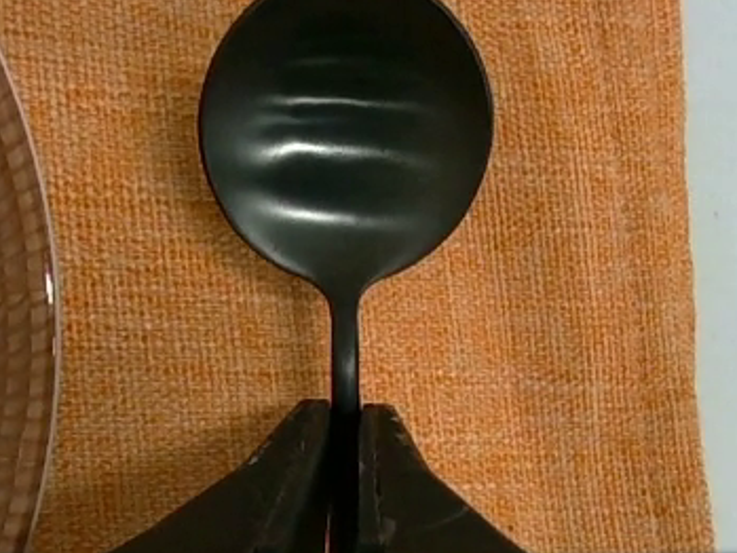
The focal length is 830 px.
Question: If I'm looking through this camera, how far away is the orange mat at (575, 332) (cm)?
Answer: 17.9 centimetres.

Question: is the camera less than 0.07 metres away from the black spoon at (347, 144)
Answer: No.

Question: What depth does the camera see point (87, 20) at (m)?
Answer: 0.153 metres.

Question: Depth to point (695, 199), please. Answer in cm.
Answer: 21.7 centimetres.

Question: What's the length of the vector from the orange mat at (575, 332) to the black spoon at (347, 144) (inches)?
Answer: 2.9 inches.

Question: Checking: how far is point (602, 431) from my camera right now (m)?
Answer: 0.178 metres.

